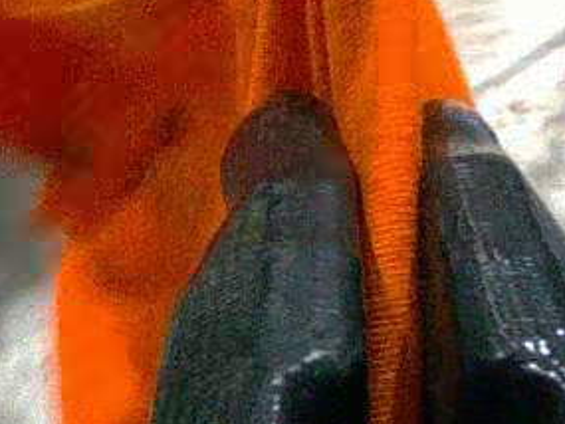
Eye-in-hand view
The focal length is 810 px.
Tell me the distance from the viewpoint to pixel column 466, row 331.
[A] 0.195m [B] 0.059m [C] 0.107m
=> [B] 0.059m
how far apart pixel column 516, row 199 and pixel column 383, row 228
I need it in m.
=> 0.011m
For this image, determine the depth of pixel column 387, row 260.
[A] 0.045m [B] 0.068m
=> [B] 0.068m
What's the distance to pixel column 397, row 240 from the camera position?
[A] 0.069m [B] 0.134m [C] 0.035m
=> [A] 0.069m
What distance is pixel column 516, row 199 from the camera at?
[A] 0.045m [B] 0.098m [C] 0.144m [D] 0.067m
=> [D] 0.067m
